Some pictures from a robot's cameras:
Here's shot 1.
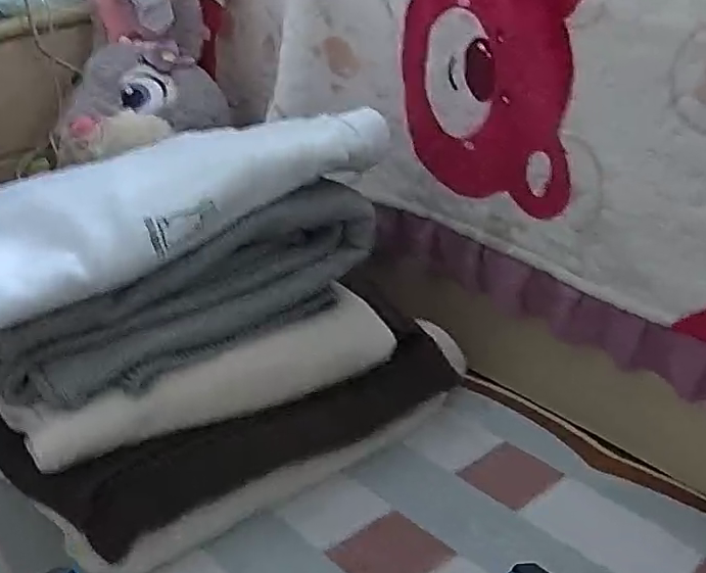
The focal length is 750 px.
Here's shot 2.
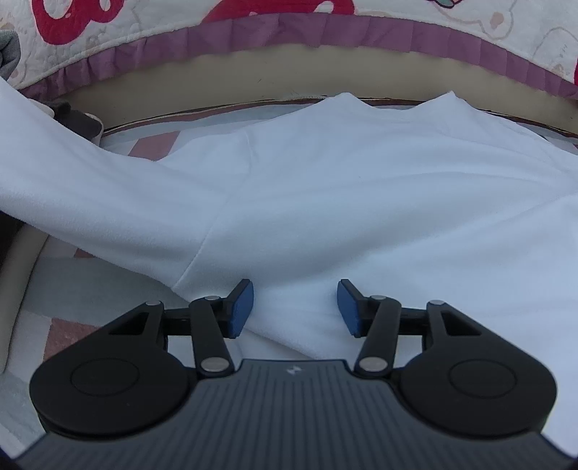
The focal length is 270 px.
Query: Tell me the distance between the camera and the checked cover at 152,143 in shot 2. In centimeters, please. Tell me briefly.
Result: 29.1 centimetres, roughly.
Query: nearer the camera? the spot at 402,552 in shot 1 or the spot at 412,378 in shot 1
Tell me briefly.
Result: The spot at 402,552 in shot 1.
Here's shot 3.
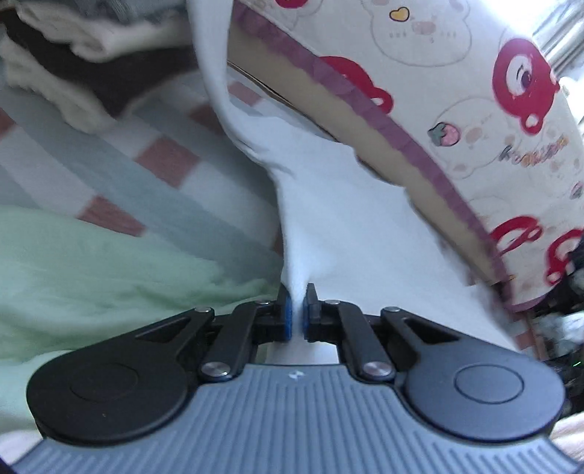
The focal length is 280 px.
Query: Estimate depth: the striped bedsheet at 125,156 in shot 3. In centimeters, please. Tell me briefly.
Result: 26.0 centimetres, roughly.
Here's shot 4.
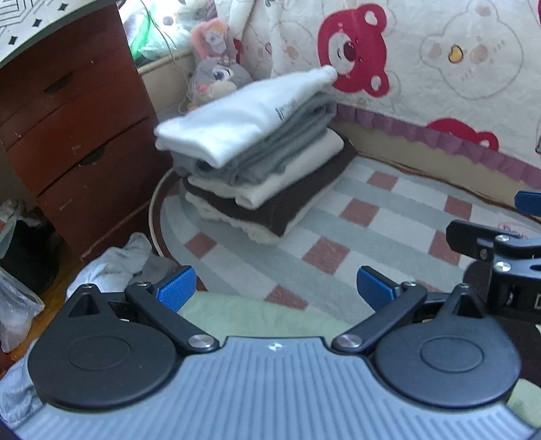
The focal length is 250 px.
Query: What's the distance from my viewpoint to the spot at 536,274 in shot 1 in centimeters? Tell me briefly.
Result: Close to 61.1 centimetres.
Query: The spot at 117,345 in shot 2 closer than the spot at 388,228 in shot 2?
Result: yes
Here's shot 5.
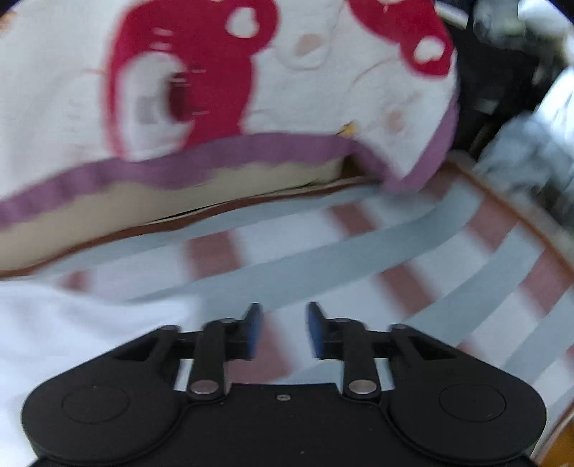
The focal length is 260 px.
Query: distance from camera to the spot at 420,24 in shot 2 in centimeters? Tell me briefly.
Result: 23.7 centimetres, roughly.
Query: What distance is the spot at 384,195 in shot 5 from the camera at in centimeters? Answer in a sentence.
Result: The depth is 31.2 centimetres.
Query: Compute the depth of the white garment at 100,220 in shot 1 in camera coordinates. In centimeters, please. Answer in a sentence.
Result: The white garment at 100,220 in shot 1 sits about 42.8 centimetres away.
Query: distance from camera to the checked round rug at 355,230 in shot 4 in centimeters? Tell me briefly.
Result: 48.8 centimetres or so.
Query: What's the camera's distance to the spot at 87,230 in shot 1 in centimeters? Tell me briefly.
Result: About 42.3 centimetres from the camera.
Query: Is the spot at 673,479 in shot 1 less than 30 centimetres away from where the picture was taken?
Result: no
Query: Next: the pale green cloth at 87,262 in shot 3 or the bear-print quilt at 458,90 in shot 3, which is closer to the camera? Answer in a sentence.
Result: I'd say the pale green cloth.
